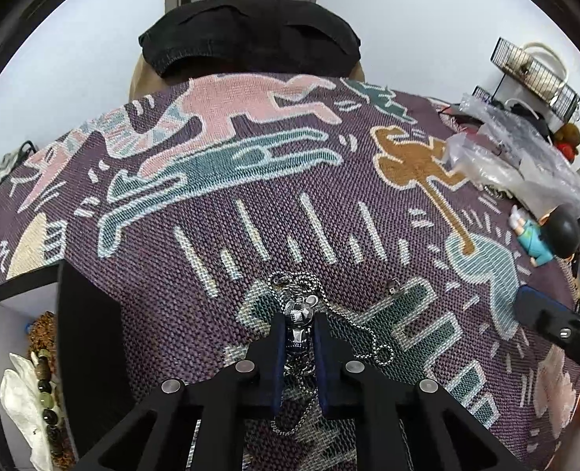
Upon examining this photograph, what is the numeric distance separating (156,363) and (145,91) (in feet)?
1.524

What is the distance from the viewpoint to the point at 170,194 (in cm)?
17.4

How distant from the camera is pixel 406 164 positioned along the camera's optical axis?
9.18 inches

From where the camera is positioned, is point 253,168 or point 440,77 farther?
point 440,77

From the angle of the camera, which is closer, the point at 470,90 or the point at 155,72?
the point at 155,72

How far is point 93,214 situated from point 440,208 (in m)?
0.315

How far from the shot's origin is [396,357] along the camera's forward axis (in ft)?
0.397

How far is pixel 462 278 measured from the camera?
0.159 m

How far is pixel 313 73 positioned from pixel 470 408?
54.2 cm

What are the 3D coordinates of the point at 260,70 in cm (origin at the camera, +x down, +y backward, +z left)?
(-33.8, -40.8, 6.1)

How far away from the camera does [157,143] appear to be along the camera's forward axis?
214mm

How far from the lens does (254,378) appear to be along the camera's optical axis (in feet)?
0.236

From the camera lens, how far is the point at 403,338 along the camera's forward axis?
0.129m

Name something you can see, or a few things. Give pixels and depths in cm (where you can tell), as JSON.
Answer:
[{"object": "black jewelry box", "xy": [83, 338]}, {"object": "patterned purple cloth", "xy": [256, 204], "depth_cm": 17.6}, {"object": "small earring", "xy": [392, 287], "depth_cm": 14.8}, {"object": "wire rack", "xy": [532, 70]}, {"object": "small metal bear pendant", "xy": [300, 318], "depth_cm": 11.3}, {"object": "black garment", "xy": [253, 35]}]

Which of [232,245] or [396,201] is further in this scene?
[396,201]

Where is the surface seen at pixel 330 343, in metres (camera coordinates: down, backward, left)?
(0.043, -0.090, -0.016)

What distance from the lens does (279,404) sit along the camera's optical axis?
0.218 ft

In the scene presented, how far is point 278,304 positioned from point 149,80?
1.531 ft
